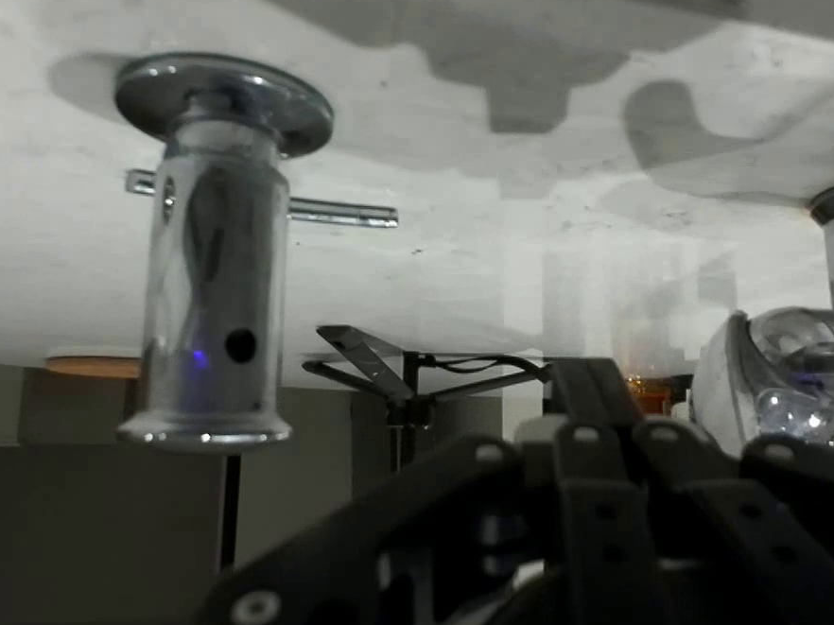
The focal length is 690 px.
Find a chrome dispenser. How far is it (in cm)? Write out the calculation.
Location: (220, 280)
Edge pixels: (224, 55), (224, 450)
Size in the image = 450 − 55 = 395 px
Physical size ≈ 8.3 cm
Depth = focal length × physical size ÷ size in the image = 690 × 8.3 ÷ 395 = 14.5 cm
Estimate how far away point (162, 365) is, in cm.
14.6
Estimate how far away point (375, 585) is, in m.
0.092
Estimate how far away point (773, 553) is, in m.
0.089
